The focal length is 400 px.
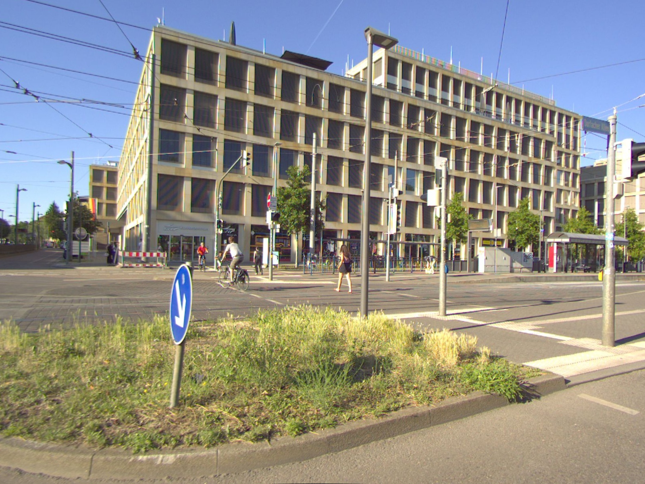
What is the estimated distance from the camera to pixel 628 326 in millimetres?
7911

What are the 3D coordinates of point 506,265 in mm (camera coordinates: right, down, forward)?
(13033, 1606, 28264)

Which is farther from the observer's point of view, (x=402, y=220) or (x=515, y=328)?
(x=402, y=220)

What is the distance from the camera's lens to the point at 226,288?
13775 millimetres

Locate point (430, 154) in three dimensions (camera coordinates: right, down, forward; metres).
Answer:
(2.51, -1.95, 9.27)

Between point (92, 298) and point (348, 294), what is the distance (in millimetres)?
7466

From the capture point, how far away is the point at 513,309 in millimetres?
10092

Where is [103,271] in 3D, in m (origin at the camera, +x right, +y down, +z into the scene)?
(-11.51, 1.50, 20.75)

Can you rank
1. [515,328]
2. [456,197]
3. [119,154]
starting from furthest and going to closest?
[119,154] > [456,197] > [515,328]

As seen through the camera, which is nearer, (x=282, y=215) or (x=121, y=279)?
(x=121, y=279)

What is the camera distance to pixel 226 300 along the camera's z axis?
35.7 ft

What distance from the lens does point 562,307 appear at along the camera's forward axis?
10685 mm

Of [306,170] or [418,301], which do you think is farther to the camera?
[306,170]

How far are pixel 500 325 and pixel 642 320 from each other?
3.42m

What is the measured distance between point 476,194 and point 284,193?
1257 inches

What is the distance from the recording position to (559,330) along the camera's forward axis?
7232 millimetres

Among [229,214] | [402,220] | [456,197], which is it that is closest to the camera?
[229,214]

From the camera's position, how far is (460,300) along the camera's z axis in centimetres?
1245

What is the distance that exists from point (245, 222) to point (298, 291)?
24818mm

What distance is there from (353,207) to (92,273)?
1138 inches

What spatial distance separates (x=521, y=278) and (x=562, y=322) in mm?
15618

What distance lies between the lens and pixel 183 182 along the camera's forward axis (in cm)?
3463

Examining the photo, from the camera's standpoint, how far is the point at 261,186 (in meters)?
38.4
